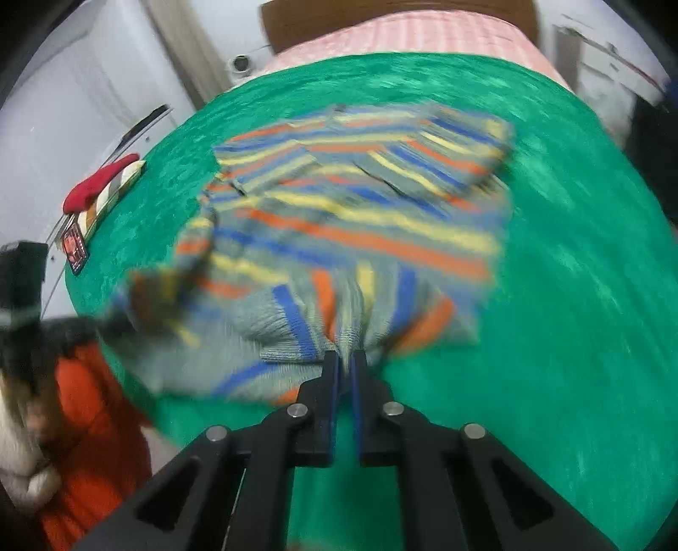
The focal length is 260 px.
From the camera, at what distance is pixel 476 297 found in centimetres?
13.9

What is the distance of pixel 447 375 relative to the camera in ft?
0.430

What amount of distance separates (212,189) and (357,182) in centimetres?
18.4

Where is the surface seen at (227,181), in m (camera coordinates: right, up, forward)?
(-0.140, 0.133, 0.271)

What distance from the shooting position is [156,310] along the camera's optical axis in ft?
0.555

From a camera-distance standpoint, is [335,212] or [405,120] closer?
[335,212]

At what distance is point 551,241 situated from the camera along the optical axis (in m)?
0.157

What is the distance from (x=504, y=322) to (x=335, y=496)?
0.139 metres

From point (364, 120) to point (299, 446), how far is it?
1.191ft

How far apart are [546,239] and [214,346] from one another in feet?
0.843

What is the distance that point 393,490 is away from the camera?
0.105 metres

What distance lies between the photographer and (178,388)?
145mm

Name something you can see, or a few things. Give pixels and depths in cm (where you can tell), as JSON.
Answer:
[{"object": "phone", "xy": [75, 250]}, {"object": "sweater", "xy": [360, 211], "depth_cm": 19.0}, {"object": "headboard", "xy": [381, 13]}, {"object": "red cloth", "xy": [101, 186]}]

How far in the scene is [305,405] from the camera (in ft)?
0.259

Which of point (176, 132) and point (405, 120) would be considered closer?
point (405, 120)

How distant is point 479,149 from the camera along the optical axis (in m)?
0.198

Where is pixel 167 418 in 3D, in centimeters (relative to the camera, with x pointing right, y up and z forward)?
(-13.7, -9.8, 15.1)

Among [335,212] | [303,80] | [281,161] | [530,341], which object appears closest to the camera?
[530,341]
